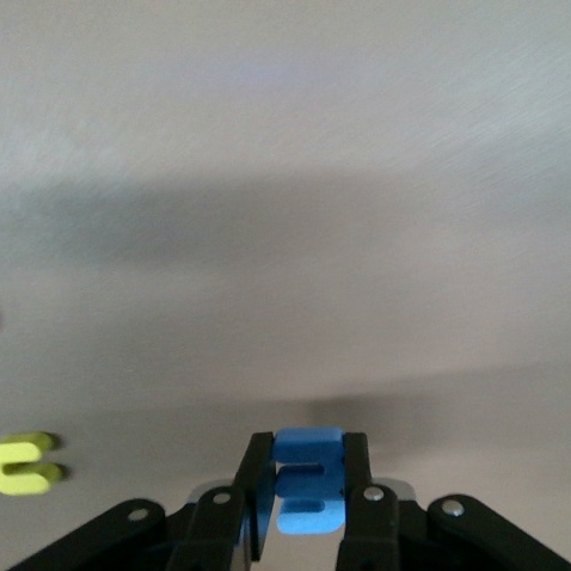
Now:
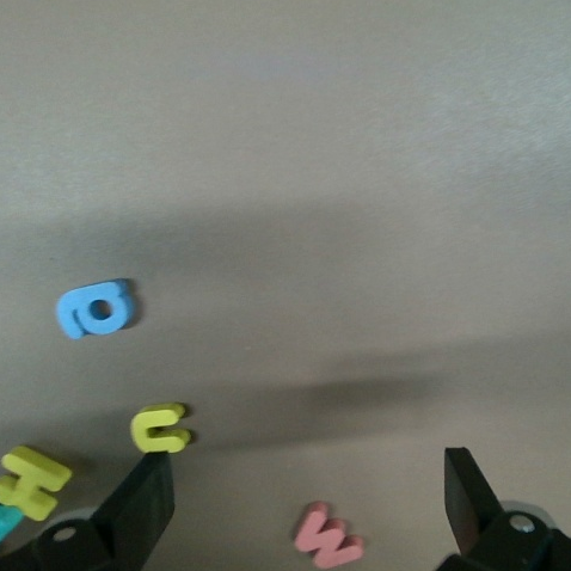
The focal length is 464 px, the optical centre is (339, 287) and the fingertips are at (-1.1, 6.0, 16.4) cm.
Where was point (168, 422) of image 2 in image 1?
[29, 457]
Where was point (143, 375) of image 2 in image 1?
[0, 399]
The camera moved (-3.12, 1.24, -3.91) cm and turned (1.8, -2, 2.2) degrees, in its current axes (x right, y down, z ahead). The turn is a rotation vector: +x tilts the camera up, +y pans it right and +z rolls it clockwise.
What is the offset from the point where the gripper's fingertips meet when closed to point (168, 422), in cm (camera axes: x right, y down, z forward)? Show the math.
In image 1: (29, 457)
Lens distortion: small
Corrected for the turn = (29, 457) rotated by (-1.8, 2, -2.2) degrees = (55, 481)
Shift in x = 55 - 168 = -113 px
Pixels from centre = 55 - 339 = -284 px
Depth = (focal length * move right - pixels from centre * move ahead) / shift = (464 * (-3.12) - (-284) * (-3.91)) / (-113) = (-1447.68 - 1110.44) / (-113) = -2558.12 / (-113) = 22.6 cm
Right of the camera = (x - centre x) * depth / focal length = (168 - 339) * 22.6 / 464 = -8.3 cm
Down from the camera = (y - centre y) * depth / focal length = (422 - 287) * 22.6 / 464 = 6.6 cm
Offset = (right, down, depth) - fingertips = (-8.3, 6.6, 22.6) - (-1.1, 6.0, 16.4) = (-7.2, 0.6, 6.2) cm
Between the fingers? no
